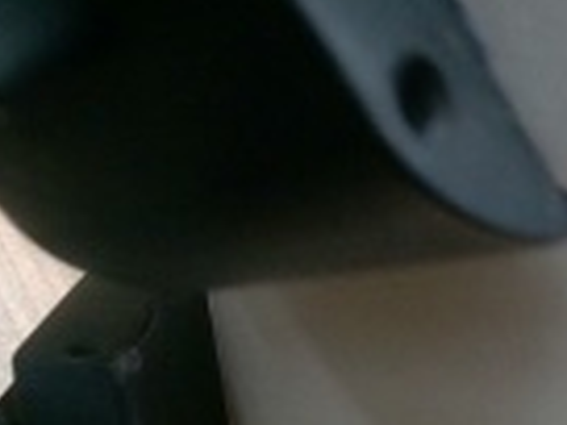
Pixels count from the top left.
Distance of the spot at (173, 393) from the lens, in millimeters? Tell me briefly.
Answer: Along the camera's viewing axis, the spot at (173, 393) is 78 millimetres out.
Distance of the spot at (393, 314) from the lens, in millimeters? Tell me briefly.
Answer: Along the camera's viewing axis, the spot at (393, 314) is 56 millimetres out.
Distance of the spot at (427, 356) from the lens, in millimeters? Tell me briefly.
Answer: Along the camera's viewing axis, the spot at (427, 356) is 57 millimetres out.
